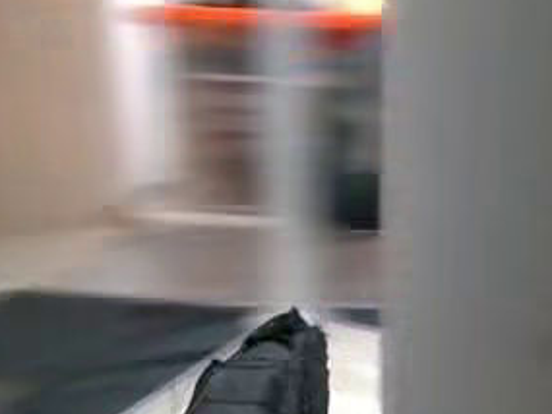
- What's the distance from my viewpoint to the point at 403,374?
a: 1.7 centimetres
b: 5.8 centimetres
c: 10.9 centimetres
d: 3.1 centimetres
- b: 5.8 centimetres
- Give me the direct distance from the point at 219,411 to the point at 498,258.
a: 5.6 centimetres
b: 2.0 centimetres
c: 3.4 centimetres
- c: 3.4 centimetres
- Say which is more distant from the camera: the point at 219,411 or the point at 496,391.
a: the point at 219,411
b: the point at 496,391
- a: the point at 219,411
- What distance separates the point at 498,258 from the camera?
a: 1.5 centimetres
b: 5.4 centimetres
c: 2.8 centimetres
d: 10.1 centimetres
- b: 5.4 centimetres
